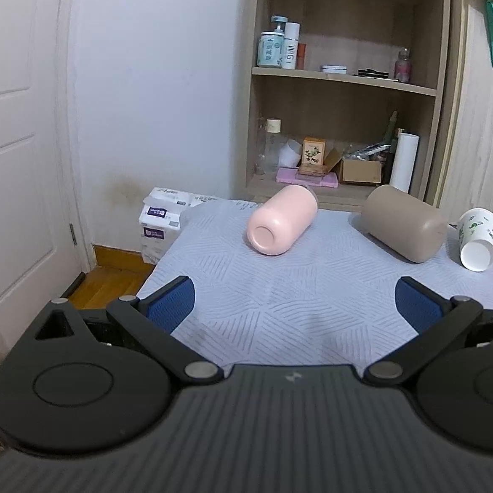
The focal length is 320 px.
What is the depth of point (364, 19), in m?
0.86
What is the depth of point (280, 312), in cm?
28.3
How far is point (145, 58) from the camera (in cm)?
100.5
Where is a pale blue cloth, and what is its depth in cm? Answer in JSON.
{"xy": [296, 282], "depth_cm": 32.8}
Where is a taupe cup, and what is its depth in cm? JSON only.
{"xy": [403, 223], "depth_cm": 37.6}
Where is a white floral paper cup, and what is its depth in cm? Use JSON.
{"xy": [479, 238], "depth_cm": 35.6}
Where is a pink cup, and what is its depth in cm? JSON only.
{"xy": [281, 221], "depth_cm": 35.9}
